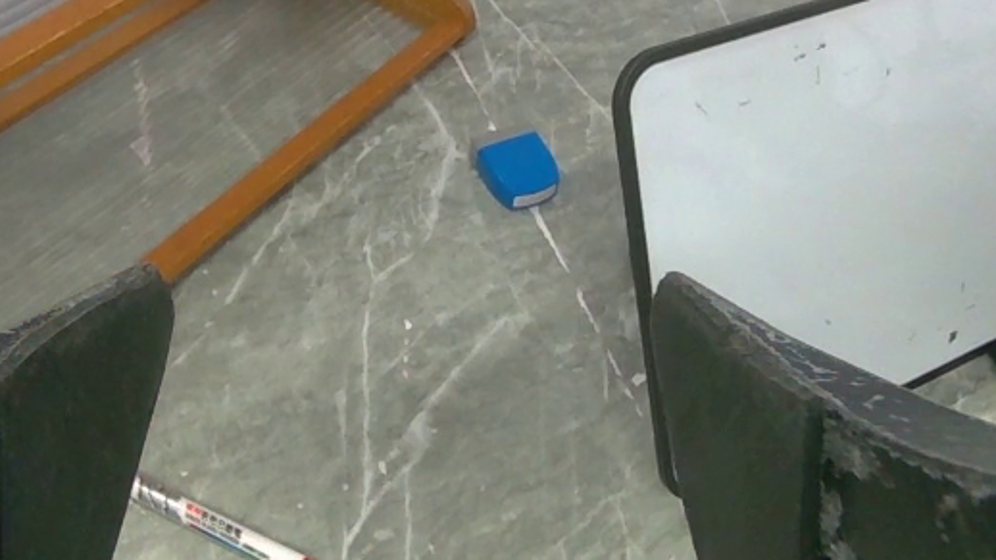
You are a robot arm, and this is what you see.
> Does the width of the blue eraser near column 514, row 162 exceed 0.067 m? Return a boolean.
false
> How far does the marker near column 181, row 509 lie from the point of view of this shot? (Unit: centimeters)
Maybe 38 cm.
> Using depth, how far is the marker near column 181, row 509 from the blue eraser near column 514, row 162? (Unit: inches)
Estimated: 11 in.
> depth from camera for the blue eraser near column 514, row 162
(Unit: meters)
Roughly 0.52 m.
